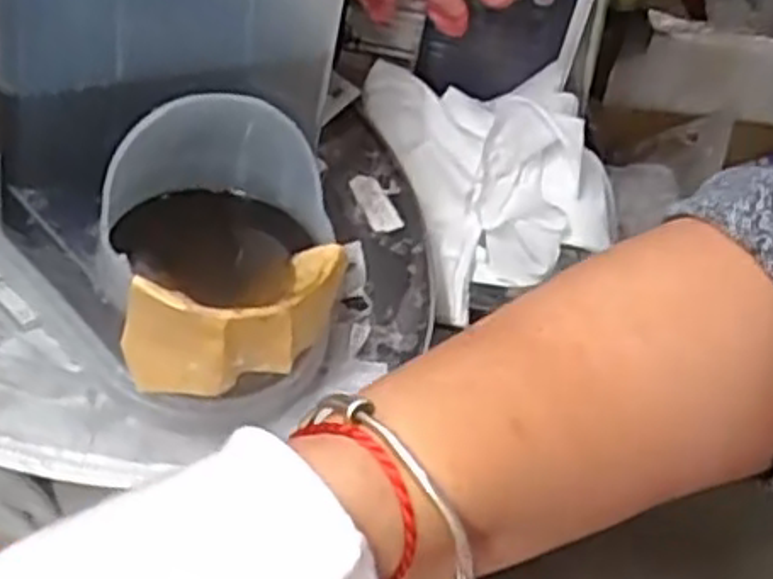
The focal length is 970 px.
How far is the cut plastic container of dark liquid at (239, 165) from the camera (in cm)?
36.4
